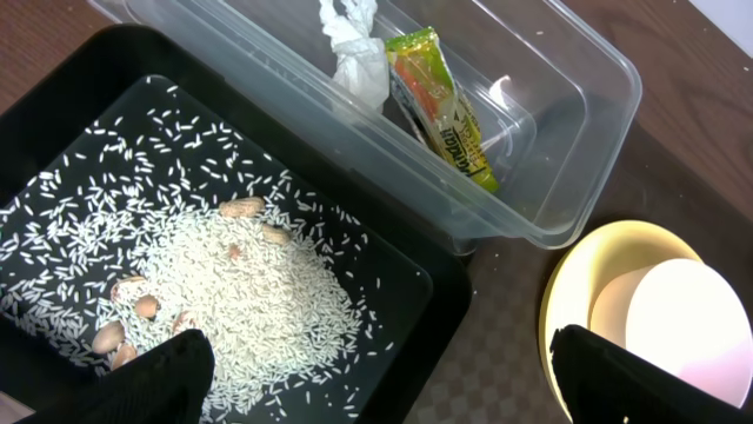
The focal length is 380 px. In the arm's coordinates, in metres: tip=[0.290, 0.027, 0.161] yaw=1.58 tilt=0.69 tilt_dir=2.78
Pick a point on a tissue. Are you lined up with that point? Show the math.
Tissue: at (358, 65)
Where the gripper would land if lowered straight down: (304, 307)
Offset right in the image ≈ 0.025 m
Offset up in the image ≈ 0.157 m
Image right, in the arm's axes = (cos(yaw), sin(yaw)) = (cos(1.58), sin(1.58)) = (-0.009, 1.000)
Image up, in the arm's axes = (-sin(yaw), cos(yaw)) = (-1.000, -0.009)
Move = offset right · image right + offset up · image up = 0.025 · (-0.009, 1.000) + 0.157 · (-1.000, -0.009) = (-0.157, 0.024) m
New position = tip + move = (0.290, 0.027) + (-0.157, 0.024) = (0.133, 0.051) m
Distance to move = √((-0.157)² + 0.024²) = 0.159 m
Lined up (within 0.02 m)? 0.159 ≥ 0.02, so no
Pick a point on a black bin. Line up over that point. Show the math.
Black bin: at (71, 95)
Where the gripper would land if lowered straight down: (304, 307)
Offset right in the image ≈ -0.139 m
Offset up in the image ≈ 0.119 m
Image right, in the arm's axes = (cos(yaw), sin(yaw)) = (cos(1.58), sin(1.58)) = (-0.009, 1.000)
Image up, in the arm's axes = (-sin(yaw), cos(yaw)) = (-1.000, -0.009)
Move = offset right · image right + offset up · image up = -0.139 · (-0.009, 1.000) + 0.119 · (-1.000, -0.009) = (-0.118, -0.140) m
New position = tip + move = (0.290, 0.027) + (-0.118, -0.140) = (0.172, -0.113) m
Distance to move = √((-0.118)² + (-0.140)²) = 0.183 m
Lined up before moving (within 0.02 m)? 0.183 ≥ 0.02, so no
